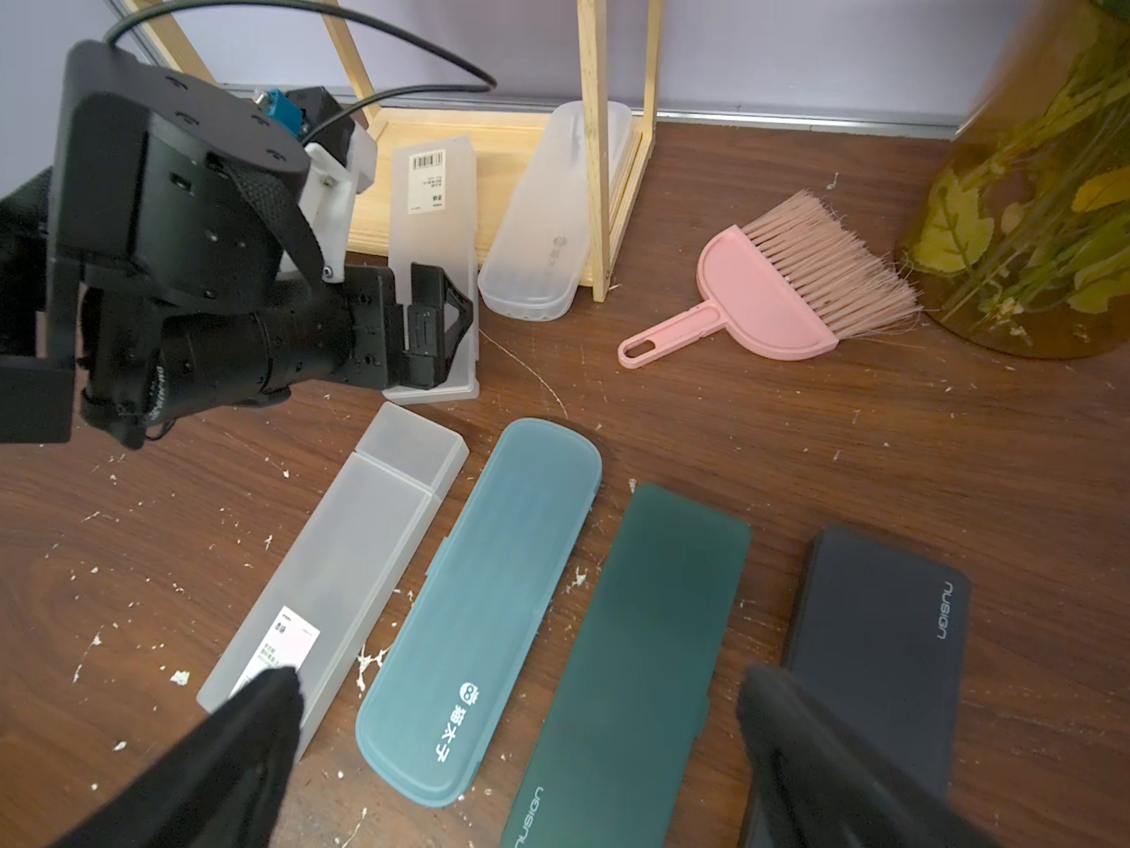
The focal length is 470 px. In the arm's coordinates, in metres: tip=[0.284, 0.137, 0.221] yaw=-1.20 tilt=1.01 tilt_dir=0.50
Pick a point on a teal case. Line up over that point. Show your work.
Teal case: pixel (484, 610)
Spot straight below the gripper: (573, 717)
Offset right in the picture ≈ -0.051 m
Offset up in the picture ≈ 0.053 m
Picture right, in the arm's axes = (cos(yaw), sin(yaw)) = (cos(-1.20), sin(-1.20)) = (0.362, -0.932)
Picture up, in the arm's axes = (-sin(yaw), cos(yaw)) = (0.932, 0.362)
Move = offset right · picture right + offset up · picture up = -0.051 · (0.362, -0.932) + 0.053 · (0.932, 0.362) = (0.031, 0.067) m
New position = tip + move = (0.284, 0.137) + (0.031, 0.067) = (0.315, 0.204) m
Length of the move = √(0.031² + 0.067²) = 0.074 m
Lined up before moving (within 0.02 m)? 0.074 ≥ 0.02, so no
